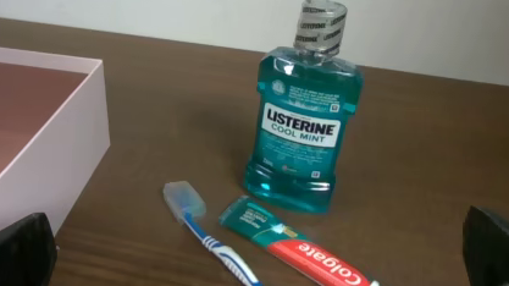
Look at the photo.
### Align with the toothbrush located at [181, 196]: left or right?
left

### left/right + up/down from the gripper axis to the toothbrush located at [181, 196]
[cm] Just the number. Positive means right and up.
[-5.2, -14.0]

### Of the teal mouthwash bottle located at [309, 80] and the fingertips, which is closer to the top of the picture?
the teal mouthwash bottle located at [309, 80]

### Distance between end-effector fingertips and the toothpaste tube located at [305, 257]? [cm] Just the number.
20.5

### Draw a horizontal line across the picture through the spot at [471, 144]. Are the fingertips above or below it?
below

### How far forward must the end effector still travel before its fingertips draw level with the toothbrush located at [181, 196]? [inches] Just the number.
7.2

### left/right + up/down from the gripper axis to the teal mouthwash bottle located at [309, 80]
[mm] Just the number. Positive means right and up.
[44, -38]

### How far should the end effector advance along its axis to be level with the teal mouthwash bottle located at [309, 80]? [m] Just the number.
0.183

